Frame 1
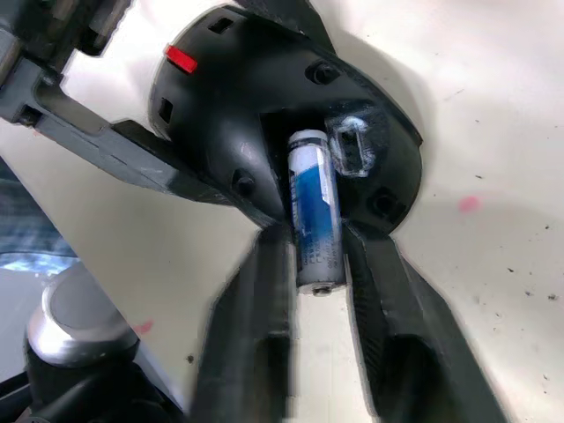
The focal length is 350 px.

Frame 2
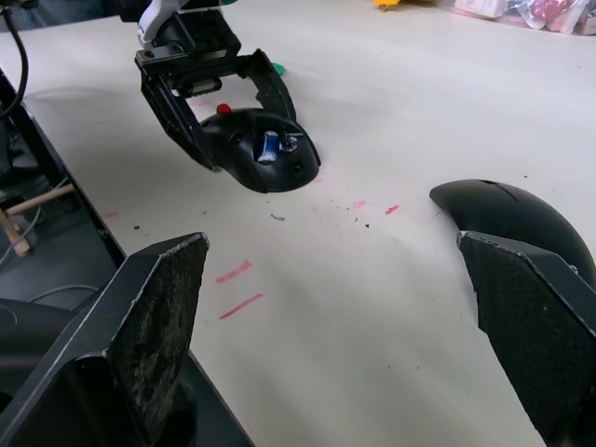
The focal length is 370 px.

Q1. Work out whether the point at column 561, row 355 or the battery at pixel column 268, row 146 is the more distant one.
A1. battery at pixel column 268, row 146

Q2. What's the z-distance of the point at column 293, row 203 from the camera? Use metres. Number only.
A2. 0.227

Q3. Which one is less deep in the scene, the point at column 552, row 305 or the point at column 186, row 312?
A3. point at column 552, row 305

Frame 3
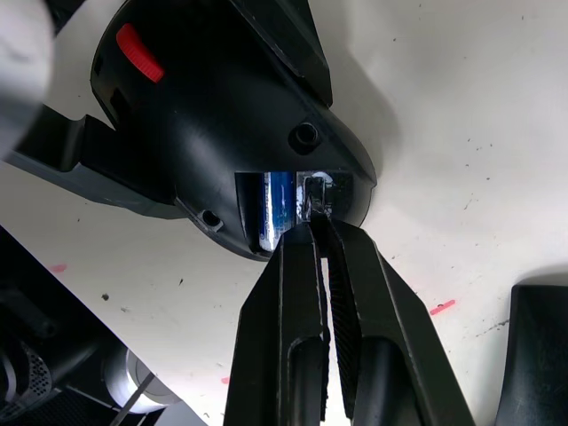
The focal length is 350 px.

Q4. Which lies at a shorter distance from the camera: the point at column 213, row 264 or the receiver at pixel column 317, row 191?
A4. receiver at pixel column 317, row 191

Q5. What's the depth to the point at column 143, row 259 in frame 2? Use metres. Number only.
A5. 0.074

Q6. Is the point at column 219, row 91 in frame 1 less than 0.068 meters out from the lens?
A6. Nope.

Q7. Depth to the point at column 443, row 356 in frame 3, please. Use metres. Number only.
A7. 0.059

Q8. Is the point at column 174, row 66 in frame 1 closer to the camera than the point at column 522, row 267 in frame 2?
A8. Nope.

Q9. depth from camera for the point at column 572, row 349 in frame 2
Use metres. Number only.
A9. 0.060

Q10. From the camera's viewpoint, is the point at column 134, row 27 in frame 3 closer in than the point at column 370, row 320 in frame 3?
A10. Nope.

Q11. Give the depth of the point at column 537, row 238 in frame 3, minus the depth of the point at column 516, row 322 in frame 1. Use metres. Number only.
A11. 0.026

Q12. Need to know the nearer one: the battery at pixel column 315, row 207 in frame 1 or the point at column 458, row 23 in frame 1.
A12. battery at pixel column 315, row 207 in frame 1

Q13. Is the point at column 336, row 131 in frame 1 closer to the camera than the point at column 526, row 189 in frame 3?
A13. Yep.

